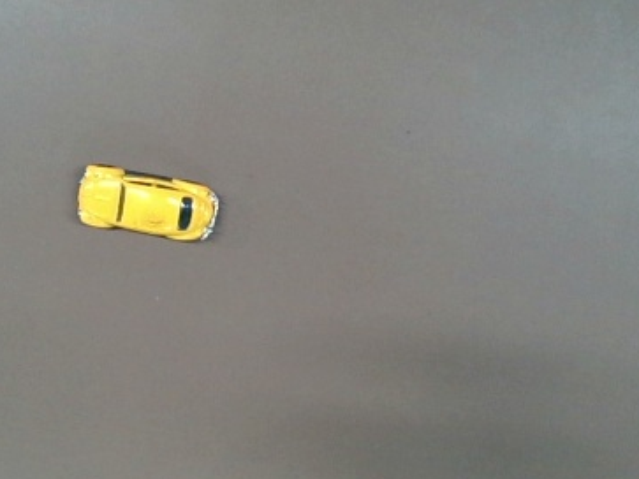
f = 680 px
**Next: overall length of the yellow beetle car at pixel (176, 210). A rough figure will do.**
4 inches

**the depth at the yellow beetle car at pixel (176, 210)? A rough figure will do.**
20 inches

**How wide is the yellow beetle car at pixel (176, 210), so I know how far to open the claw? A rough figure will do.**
2 inches

